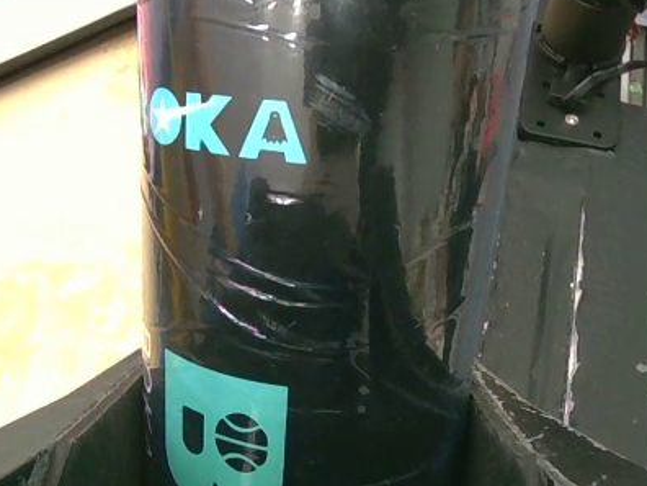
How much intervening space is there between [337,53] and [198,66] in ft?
0.061

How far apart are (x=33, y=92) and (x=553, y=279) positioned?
1.316 feet

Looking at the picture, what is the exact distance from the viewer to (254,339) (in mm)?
89

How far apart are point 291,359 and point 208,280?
0.016m

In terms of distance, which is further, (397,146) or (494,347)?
(494,347)

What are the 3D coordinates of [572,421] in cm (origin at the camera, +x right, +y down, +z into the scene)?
(13.9, 10.0, 34.9)

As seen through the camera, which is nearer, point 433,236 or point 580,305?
point 433,236

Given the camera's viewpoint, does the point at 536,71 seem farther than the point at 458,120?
Yes

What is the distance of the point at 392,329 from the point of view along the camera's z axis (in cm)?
8.9

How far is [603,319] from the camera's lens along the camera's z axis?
381 millimetres

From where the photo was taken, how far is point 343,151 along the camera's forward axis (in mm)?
82

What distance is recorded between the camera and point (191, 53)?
0.276ft

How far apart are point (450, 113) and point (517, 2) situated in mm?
19

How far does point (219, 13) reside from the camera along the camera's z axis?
0.265 feet

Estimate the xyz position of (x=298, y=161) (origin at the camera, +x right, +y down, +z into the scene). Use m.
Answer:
(-0.003, -0.010, 0.082)

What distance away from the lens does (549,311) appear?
0.385m

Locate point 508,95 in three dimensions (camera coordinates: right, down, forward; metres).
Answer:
(0.027, -0.021, 0.092)

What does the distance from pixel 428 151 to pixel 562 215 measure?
14.52 inches

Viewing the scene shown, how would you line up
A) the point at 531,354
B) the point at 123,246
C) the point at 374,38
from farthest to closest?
1. the point at 123,246
2. the point at 531,354
3. the point at 374,38

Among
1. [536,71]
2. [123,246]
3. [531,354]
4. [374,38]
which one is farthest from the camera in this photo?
[536,71]

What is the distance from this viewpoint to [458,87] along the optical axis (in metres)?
0.084

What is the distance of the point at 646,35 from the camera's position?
50.7 centimetres

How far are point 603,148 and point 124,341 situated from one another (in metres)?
0.348
